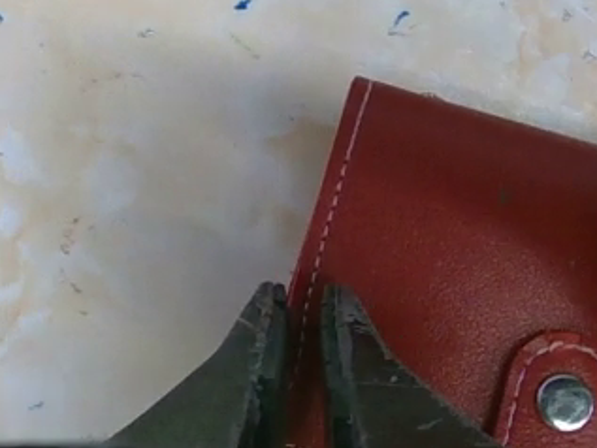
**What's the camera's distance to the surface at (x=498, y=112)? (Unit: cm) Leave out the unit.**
17.1

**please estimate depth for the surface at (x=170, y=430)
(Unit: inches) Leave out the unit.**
3.4

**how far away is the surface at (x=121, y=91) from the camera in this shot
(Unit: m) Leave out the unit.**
0.176

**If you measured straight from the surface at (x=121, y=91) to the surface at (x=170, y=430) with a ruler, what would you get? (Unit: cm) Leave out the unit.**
10.6

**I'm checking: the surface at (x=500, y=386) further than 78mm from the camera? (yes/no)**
Yes.

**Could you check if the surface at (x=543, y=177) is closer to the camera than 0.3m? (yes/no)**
Yes.

